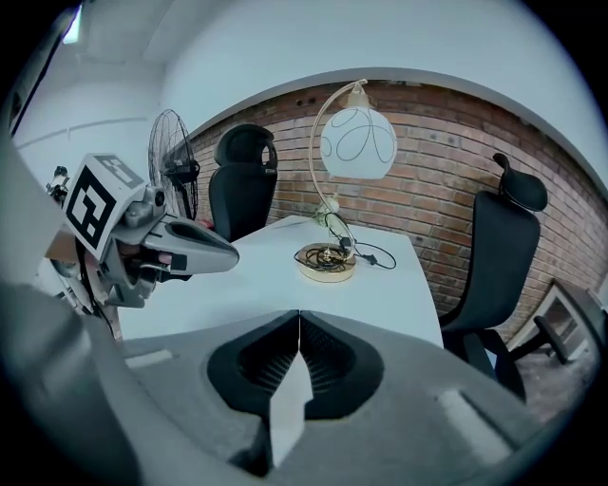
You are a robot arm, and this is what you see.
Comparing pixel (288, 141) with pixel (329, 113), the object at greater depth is pixel (288, 141).
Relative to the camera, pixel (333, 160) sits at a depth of 20.3 cm.
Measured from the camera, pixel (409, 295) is 26.4 cm away.
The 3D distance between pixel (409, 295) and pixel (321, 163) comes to 67.6 cm.
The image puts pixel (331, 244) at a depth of 41.9 cm.
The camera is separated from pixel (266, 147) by 76.8 cm.
